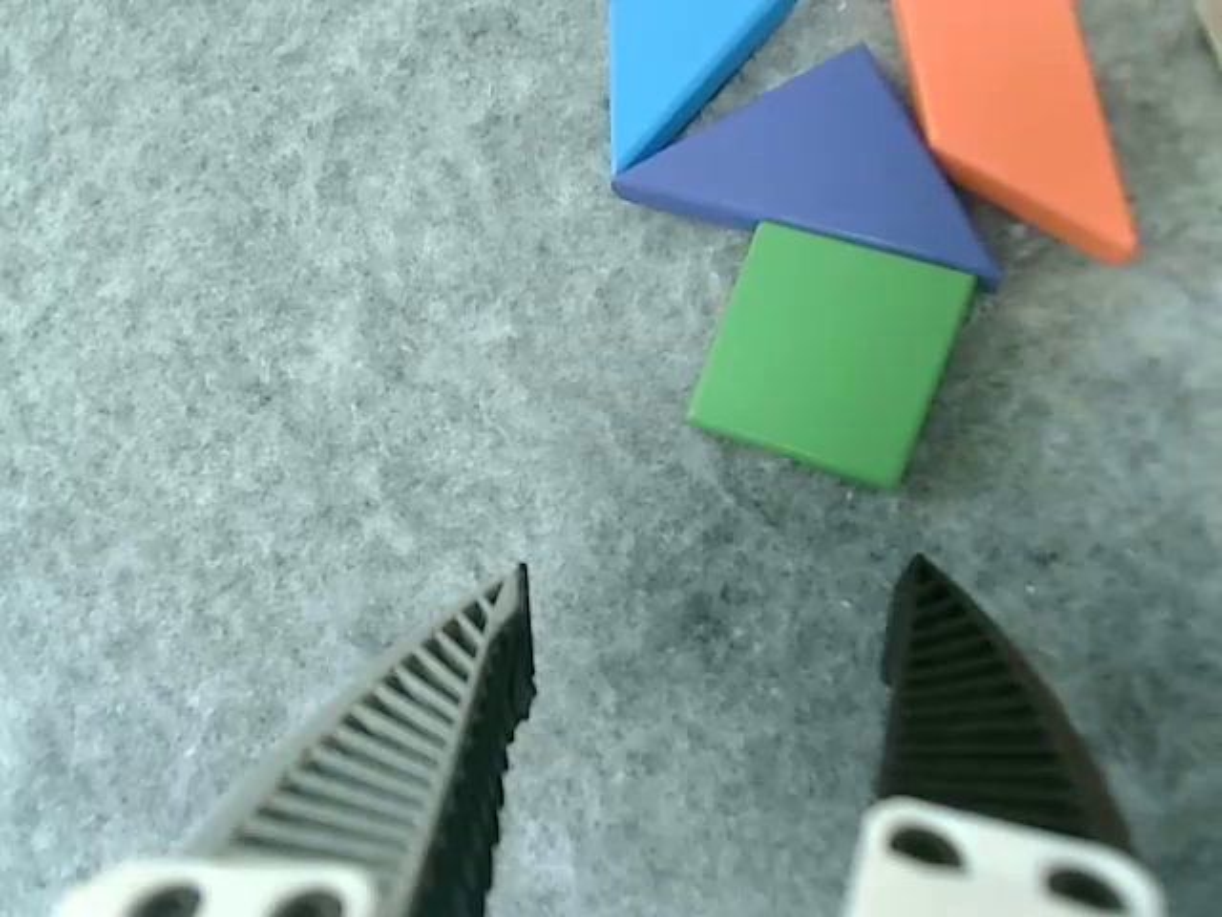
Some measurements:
Prompt: Is the green square too wide to fit in a gripper that opens to 0.5 inches? Return a boolean.
Response: True

Prompt: Which vertical direction in the frame gets the orange parallelogram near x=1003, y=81 over to the green square?
Response: Down

Prompt: answer left or right: which way must the orange parallelogram move to be horizontally centred in the image?
Response: Left

Prompt: Which way, up or down in the image, would the green square have to slide to end up at the blue triangle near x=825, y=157?
Response: Up

